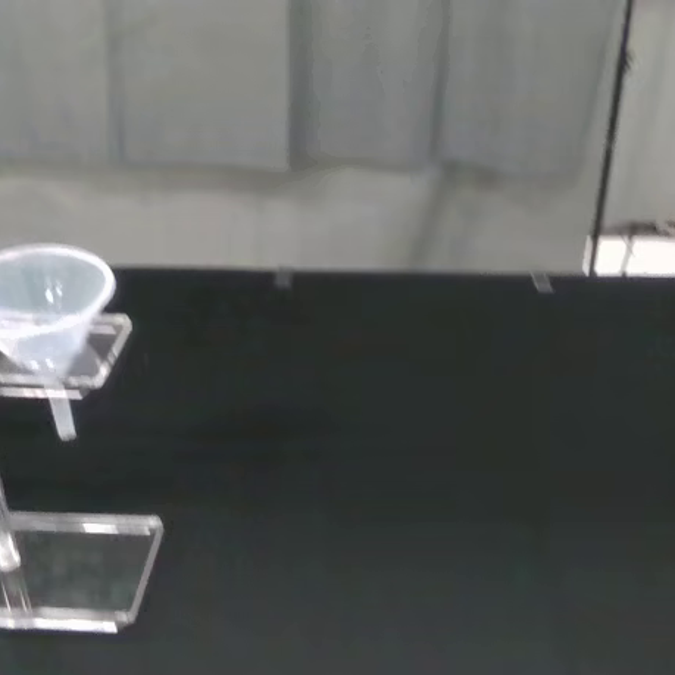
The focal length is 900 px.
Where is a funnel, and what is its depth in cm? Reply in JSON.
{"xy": [34, 303], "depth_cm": 53.8}
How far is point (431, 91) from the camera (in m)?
1.301
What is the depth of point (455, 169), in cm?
136.5
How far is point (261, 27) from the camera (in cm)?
121.4
